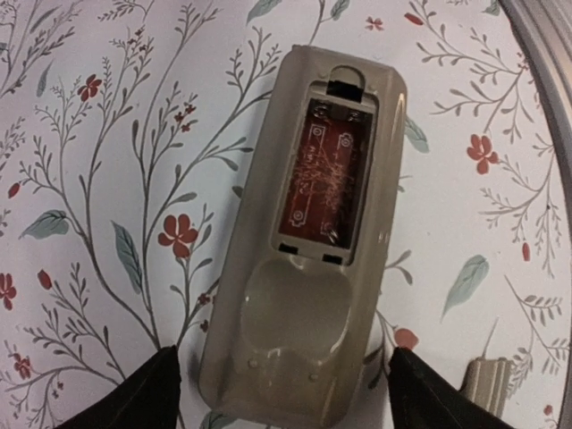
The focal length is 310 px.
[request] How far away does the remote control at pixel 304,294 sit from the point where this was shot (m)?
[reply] Roughly 0.081 m from the viewpoint.
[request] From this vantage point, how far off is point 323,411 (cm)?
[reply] Approximately 7.6 cm.
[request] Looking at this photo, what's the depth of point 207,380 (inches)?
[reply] 3.3 in from the camera.
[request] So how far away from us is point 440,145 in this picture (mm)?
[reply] Looks like 115 mm.
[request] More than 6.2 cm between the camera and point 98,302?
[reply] Yes.
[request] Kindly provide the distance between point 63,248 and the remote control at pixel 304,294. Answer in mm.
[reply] Looks like 99 mm.
